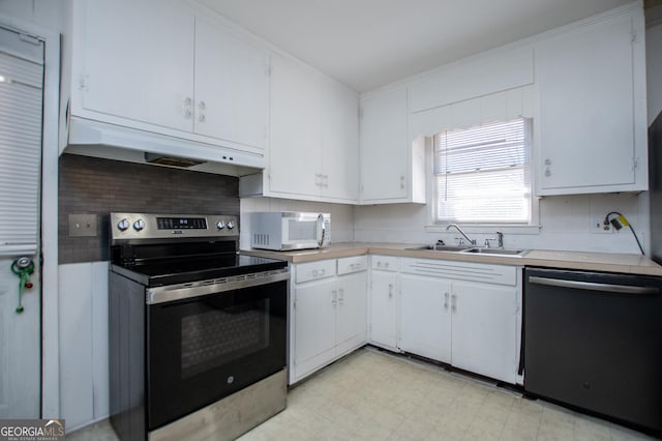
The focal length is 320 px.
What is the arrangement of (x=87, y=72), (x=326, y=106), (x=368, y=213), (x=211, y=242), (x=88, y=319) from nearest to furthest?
1. (x=87, y=72)
2. (x=88, y=319)
3. (x=211, y=242)
4. (x=326, y=106)
5. (x=368, y=213)

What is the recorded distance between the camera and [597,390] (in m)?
1.79

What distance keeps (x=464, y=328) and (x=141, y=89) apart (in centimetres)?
252

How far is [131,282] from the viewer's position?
59.5 inches

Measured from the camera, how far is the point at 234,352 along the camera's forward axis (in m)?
1.67

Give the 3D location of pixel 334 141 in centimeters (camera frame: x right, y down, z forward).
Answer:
(3, -74, 299)

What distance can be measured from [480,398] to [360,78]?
270cm

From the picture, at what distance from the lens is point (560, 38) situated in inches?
86.7

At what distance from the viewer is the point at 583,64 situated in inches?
83.7

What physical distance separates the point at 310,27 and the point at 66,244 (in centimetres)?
200

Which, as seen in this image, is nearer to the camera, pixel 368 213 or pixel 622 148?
pixel 622 148

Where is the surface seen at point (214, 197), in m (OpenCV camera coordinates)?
(-0.84, -0.17, 2.33)

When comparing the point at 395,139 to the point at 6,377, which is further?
the point at 395,139

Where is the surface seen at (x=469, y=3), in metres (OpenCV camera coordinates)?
(0.84, -1.32, 1.96)

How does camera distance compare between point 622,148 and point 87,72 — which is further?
point 622,148

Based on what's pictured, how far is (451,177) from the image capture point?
3.01 meters

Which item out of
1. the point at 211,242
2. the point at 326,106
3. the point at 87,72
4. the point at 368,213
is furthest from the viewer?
the point at 368,213

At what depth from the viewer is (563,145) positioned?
2193mm

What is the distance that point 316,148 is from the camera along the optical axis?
2781 mm

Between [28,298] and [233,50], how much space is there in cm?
183

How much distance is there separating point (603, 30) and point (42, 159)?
3392 millimetres

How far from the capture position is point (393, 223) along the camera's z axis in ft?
11.0

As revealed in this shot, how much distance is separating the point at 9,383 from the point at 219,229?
129cm
